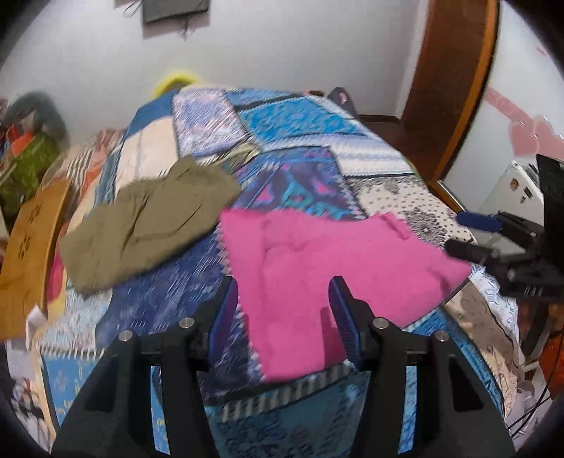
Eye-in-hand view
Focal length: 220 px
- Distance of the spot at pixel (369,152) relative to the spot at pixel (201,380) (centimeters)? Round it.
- about 48 cm
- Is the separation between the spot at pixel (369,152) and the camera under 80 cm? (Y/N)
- Y
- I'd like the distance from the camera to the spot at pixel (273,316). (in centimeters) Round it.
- about 16 cm
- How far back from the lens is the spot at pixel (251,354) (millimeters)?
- about 150 mm
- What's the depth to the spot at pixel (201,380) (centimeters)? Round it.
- about 13 cm
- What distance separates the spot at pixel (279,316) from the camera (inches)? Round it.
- about 6 in
